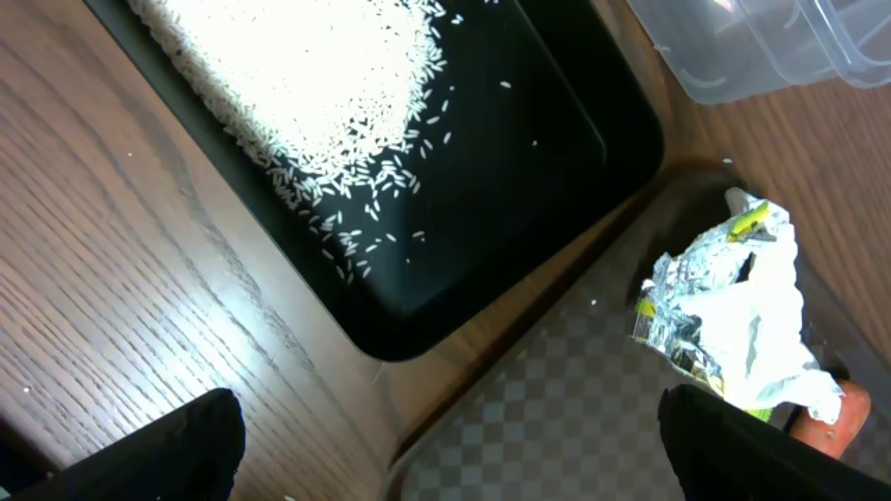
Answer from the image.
In image terms, the vertical direction the wrapper near (724, 313) must move to reach the black tray near (557, 181) is up.
From the black tray near (557, 181), the jaws are off to the left as seen in the photo.
The wrapper near (724, 313), when compared with the black tray near (557, 181) in the photo, sits on the right.
